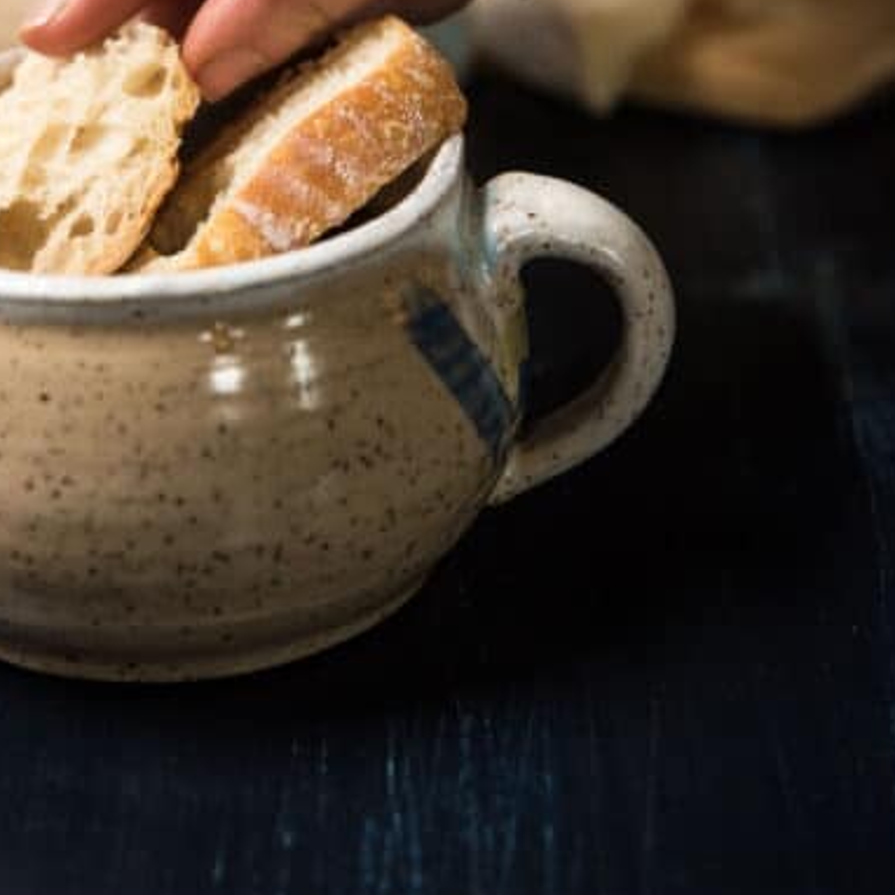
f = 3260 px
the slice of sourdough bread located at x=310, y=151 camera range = 0.56m
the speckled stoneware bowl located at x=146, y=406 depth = 0.53m
